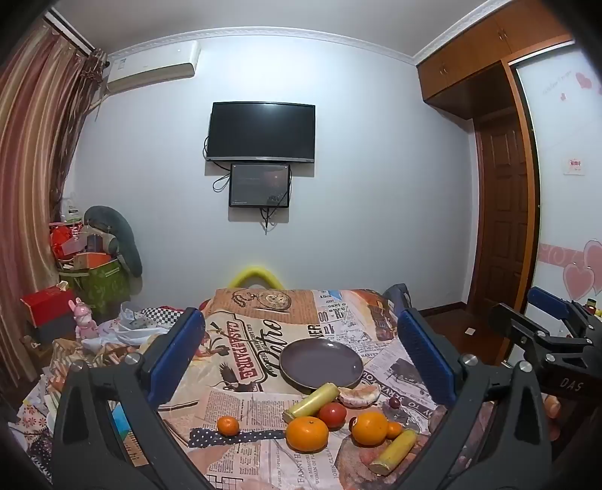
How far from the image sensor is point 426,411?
1.048 feet

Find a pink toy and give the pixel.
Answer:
(85, 320)

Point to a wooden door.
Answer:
[504,211]

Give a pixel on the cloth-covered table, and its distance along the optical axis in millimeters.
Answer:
(263, 332), 647 millimeters

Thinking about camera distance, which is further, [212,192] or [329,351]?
[212,192]

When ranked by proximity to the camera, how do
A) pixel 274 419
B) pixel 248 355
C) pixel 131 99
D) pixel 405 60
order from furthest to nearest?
pixel 405 60 > pixel 131 99 > pixel 248 355 > pixel 274 419

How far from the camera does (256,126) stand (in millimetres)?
1383

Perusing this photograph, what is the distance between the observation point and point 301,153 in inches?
57.52

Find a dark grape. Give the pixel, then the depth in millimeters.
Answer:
(394, 402), 356 millimeters

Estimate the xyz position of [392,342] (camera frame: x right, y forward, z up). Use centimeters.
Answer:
(25.6, 57.8, -28.1)

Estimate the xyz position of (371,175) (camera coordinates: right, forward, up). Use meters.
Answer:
(0.524, 1.636, 0.509)

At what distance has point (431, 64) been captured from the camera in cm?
134.8

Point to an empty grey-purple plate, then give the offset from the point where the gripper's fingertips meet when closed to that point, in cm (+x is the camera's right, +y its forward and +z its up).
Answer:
(321, 363), offset (4.6, 36.6, -24.9)

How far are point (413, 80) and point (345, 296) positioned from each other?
81.24 inches

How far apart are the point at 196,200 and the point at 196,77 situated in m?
0.985

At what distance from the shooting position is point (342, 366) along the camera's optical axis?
0.483 m

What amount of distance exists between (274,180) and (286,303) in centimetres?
88.9

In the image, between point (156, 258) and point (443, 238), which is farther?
point (443, 238)

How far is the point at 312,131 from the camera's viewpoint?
1454mm

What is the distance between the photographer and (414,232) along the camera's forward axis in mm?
1770

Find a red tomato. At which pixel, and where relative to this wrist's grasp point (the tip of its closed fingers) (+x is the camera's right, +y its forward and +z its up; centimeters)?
(332, 415), offset (5.1, 17.5, -25.0)

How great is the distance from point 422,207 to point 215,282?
5.691 feet

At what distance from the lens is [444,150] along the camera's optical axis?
68.16 inches
